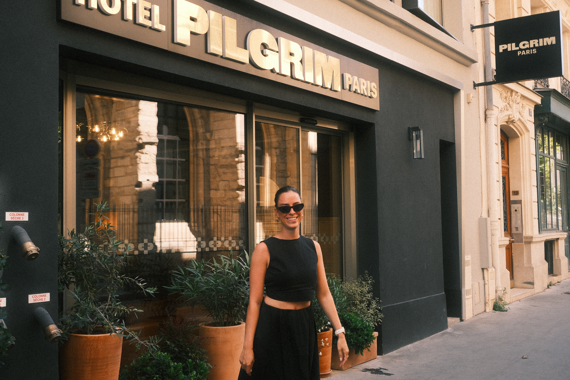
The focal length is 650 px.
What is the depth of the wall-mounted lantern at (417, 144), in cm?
799.1
